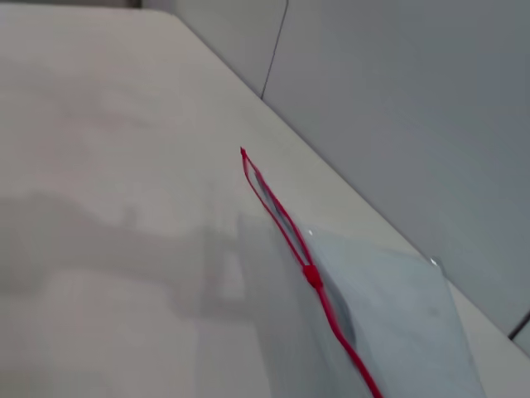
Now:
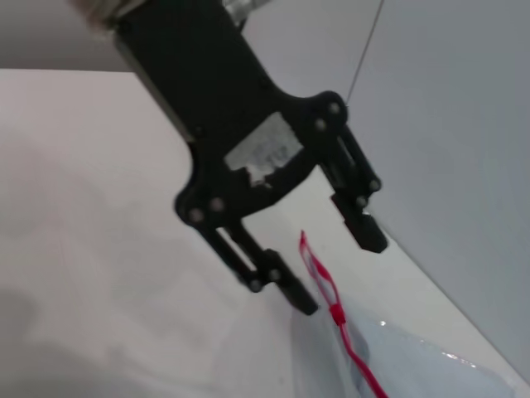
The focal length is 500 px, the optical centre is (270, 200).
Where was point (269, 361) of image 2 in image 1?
[211, 277]
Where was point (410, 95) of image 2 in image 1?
[346, 12]
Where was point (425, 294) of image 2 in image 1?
[366, 213]
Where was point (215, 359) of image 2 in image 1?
[154, 277]
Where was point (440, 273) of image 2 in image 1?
[380, 192]
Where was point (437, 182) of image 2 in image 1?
[375, 100]
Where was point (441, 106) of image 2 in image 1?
[378, 20]
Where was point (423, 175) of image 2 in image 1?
[362, 94]
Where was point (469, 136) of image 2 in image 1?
[406, 48]
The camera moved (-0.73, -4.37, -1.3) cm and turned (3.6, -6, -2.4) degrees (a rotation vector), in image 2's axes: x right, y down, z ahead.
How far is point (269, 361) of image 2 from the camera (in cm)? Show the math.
Match in image 1: (211, 277)
Lens distortion: small
With the camera's turn undone = (211, 277) rotated by (-3.6, 6, 2.4) degrees = (259, 307)
Parallax in y = 307 − 361 = -54 px
Pixels from centre = 307 − 200 = 107 px
Depth = (focal length × move down − pixels from centre × move ahead) / parallax = (500 × (-4.37) − 107 × (-1.3)) / (-54) = (-2185 − (-139.1)) / (-54) = -2045.9 / (-54) = 37.9 cm
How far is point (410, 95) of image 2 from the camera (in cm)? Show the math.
Match in image 1: (346, 12)
Lens distortion: small
With the camera's turn undone = (346, 12) rotated by (-3.6, 6, 2.4) degrees = (406, 48)
Parallax in y = 48 − 95 = -47 px
Pixels from centre = 48 − 200 = -152 px
Depth = (focal length × move down − pixels from centre × move ahead) / parallax = (500 × (-4.37) − (-152) × (-1.3)) / (-47) = (-2185 − 197.6) / (-47) = -2382.6 / (-47) = 50.7 cm
